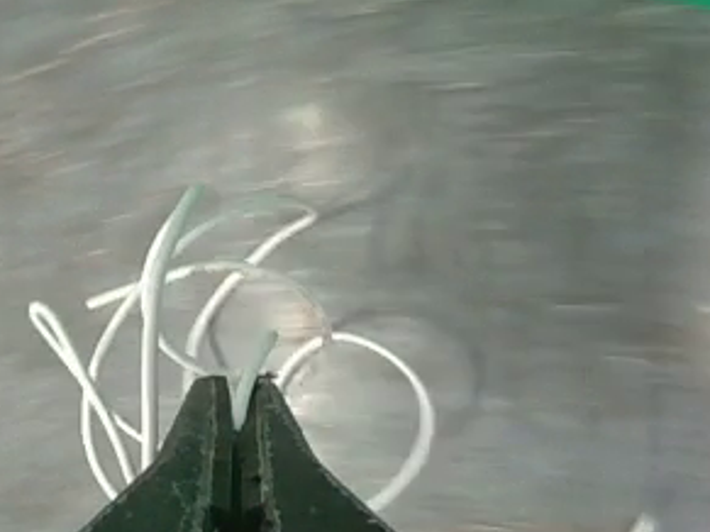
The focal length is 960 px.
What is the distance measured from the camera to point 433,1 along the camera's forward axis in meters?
0.196

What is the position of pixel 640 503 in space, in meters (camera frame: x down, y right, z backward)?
(0.049, 0.058, -0.201)

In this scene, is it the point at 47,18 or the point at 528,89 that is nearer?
the point at 528,89

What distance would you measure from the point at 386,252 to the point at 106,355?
77mm

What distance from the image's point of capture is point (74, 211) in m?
0.228

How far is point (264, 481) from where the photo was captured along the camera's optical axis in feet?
0.334

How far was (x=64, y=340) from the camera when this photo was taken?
0.772 ft

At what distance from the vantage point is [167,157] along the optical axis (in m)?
0.218

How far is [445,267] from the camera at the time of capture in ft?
0.669

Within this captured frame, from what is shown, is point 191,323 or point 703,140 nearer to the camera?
point 703,140

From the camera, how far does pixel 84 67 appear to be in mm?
221

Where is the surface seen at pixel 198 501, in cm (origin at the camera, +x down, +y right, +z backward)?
(2.4, -1.6, -9.5)

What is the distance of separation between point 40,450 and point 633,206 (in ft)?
0.517

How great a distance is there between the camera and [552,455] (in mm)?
204

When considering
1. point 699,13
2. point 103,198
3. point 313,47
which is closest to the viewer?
point 699,13

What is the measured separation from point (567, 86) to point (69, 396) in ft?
0.461

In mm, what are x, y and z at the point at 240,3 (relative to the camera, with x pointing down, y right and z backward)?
(-57, -25, -207)

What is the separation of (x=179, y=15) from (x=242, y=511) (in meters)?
0.145

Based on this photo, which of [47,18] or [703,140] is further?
[47,18]

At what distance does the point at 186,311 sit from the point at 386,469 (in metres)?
0.059

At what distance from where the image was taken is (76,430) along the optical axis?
23.9cm

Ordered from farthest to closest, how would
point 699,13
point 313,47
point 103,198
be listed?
1. point 103,198
2. point 313,47
3. point 699,13

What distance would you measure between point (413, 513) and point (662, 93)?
0.103 m
